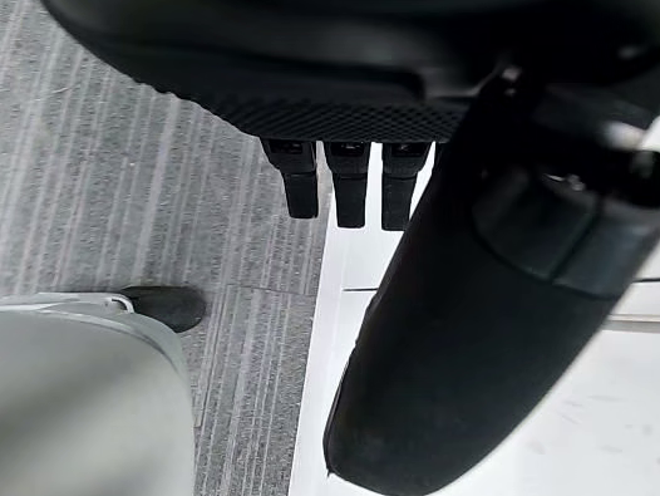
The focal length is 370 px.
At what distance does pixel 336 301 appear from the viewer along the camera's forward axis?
59.4 cm

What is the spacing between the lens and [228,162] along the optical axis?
627 mm

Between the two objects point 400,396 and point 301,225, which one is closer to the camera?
point 400,396

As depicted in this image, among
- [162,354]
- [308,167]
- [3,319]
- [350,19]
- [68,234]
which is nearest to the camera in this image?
[350,19]

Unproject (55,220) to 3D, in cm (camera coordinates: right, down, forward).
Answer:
(-35.7, -3.6, 53.2)

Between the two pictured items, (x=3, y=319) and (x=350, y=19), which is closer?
(x=350, y=19)

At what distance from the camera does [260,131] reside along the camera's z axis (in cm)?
8.9

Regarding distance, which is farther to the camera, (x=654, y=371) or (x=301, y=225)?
(x=301, y=225)

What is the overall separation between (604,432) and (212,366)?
1.693 feet

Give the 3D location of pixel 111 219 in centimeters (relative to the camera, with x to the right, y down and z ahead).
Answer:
(-30.1, -4.0, 55.6)

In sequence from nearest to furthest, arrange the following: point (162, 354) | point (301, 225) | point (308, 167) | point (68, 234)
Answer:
1. point (308, 167)
2. point (162, 354)
3. point (68, 234)
4. point (301, 225)

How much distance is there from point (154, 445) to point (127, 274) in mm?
443

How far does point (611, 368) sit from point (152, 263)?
55.8cm

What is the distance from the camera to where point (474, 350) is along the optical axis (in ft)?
0.158

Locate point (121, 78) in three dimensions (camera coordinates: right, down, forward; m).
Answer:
(-0.298, -0.244, 0.576)

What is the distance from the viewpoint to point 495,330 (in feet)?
0.152

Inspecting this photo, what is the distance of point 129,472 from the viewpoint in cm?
15.0

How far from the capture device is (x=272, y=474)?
0.610 metres

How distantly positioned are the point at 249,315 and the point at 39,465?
0.496 m

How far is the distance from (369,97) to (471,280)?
0.099 feet

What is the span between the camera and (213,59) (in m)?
0.050

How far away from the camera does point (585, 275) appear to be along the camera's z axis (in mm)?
42

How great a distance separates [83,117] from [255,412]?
0.495m
